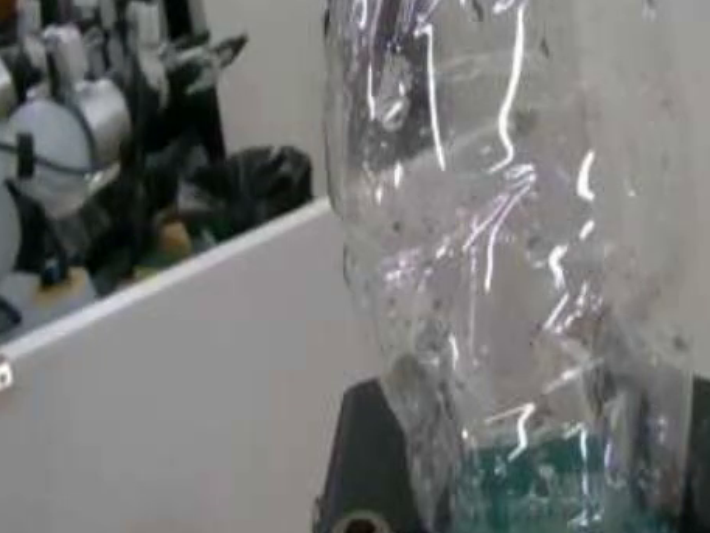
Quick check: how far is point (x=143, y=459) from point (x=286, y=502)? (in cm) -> about 18.6 cm
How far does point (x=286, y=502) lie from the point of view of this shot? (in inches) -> about 35.5 in
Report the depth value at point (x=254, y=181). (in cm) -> about 153.8 cm
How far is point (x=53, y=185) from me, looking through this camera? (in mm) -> about 996 mm
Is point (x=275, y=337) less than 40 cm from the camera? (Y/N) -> N
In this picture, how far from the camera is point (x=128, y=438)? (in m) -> about 0.773 m
